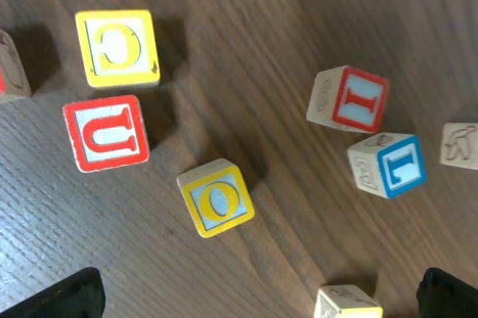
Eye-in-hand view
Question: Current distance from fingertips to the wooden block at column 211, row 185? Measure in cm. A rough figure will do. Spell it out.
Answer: seven centimetres

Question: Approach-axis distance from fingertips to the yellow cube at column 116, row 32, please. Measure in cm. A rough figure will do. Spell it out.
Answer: eight centimetres

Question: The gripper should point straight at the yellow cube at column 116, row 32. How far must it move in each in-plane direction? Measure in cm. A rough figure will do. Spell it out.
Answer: six centimetres left, then six centimetres up

